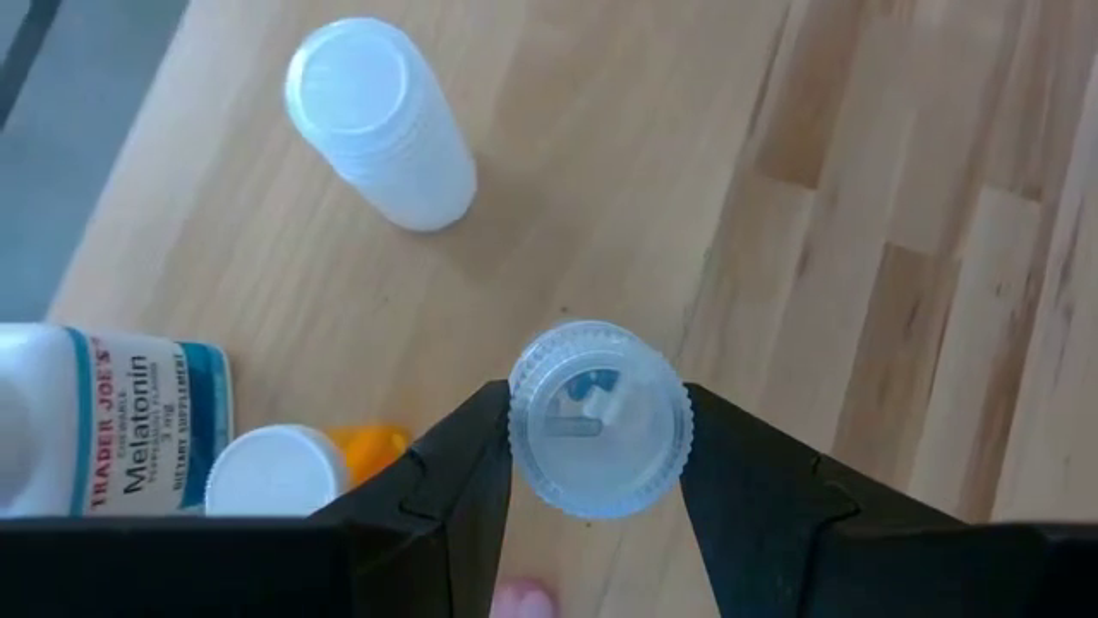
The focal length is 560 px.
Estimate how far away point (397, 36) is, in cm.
12.0
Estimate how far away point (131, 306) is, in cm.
17.7
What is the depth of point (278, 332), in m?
0.17
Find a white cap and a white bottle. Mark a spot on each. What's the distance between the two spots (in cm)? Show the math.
White cap: at (280, 472), depth ≈ 10.6 cm
White bottle: at (115, 400), depth ≈ 12.4 cm
Gap in the image plane ≈ 4.7 cm
Depth gap = 12.4 - 10.6 = 1.8 cm
Straight-line distance = √(gap in the image plane² + depth gap²) = √(4.7² + 1.8²) = 5.0 cm
